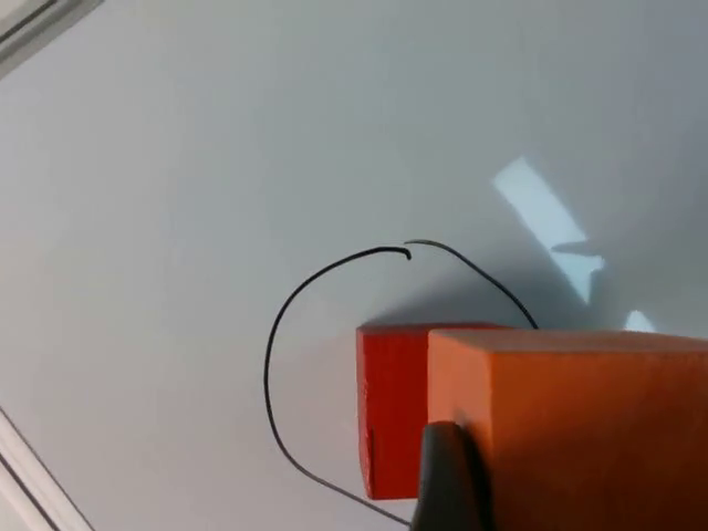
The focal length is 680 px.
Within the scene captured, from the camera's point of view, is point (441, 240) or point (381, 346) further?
point (441, 240)

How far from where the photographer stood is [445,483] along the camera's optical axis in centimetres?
9.1

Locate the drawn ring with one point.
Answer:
[290,333]

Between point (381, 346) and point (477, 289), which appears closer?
point (381, 346)

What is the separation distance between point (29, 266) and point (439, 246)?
0.506 feet

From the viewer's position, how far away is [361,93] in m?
0.263

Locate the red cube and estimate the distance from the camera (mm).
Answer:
[393, 410], 200 mm

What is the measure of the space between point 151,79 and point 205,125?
0.089 ft

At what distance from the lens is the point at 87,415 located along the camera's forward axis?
0.831ft

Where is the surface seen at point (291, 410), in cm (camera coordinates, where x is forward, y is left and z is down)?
(25.5, 2.5, 5.0)

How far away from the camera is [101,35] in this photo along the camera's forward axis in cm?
26.2

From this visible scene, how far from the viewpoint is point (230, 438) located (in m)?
0.254

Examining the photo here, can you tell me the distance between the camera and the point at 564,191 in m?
0.263

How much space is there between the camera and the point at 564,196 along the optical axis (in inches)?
10.34

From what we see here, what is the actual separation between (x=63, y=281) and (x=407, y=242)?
130 mm

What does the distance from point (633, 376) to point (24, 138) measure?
0.239 m

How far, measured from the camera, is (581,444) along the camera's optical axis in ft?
0.328

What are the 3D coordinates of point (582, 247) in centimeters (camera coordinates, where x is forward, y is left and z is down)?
(26.2, -8.6, -1.2)
